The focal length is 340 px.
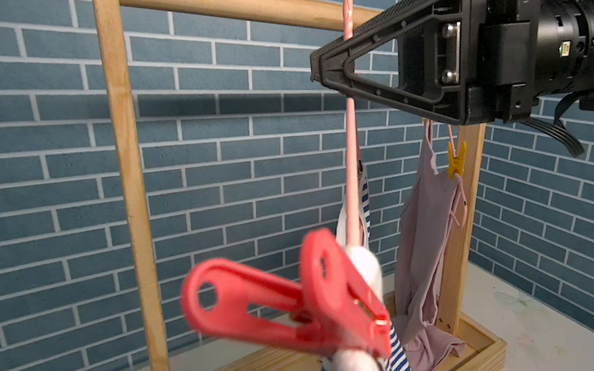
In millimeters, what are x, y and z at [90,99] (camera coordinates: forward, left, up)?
(573, 300, 122)

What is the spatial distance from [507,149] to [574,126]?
17.6 centimetres

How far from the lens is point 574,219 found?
0.72 m

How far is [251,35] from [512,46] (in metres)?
0.56

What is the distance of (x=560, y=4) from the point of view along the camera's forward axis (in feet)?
0.50

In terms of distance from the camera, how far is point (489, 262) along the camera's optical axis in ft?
3.12

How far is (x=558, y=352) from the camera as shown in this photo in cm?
62.5

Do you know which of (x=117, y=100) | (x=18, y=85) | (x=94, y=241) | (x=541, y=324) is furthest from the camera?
(x=541, y=324)

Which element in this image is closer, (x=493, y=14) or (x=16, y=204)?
(x=493, y=14)

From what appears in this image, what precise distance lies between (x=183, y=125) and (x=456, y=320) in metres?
0.62

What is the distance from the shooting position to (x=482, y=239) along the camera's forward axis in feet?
3.16

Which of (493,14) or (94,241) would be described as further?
(94,241)

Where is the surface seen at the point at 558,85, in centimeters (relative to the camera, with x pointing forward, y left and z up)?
(16.4, -14.3, 5.1)

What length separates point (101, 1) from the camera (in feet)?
0.95

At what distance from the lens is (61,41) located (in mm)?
540

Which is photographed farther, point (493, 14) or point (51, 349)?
point (51, 349)

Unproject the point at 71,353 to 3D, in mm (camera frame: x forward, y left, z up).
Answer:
(668, 368, -262)

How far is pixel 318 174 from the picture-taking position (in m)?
0.77

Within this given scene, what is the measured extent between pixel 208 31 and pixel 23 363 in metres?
0.58

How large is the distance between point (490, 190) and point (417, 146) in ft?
0.86

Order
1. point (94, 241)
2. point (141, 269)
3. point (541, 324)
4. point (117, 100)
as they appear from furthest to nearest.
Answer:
point (541, 324) → point (94, 241) → point (141, 269) → point (117, 100)

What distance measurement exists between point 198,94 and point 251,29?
14.1cm

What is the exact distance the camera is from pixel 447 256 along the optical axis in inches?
25.35
